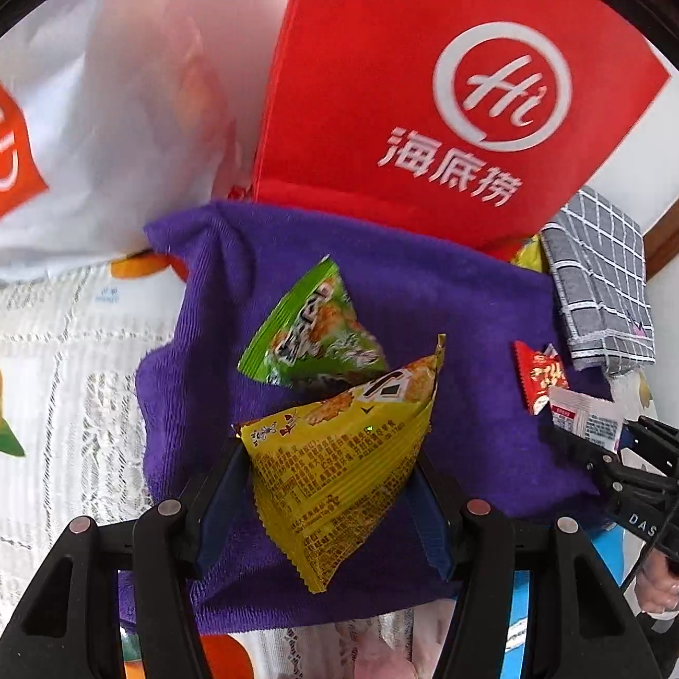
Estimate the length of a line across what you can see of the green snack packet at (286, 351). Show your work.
Real span ~ 6.4 cm
Edge pixels: (243, 375), (356, 314)
Span in the image = sqrt((356 - 243)**2 + (375 - 314)**2) = 128 px
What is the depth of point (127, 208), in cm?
13.2
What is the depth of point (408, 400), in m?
0.089
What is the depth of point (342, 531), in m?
0.089
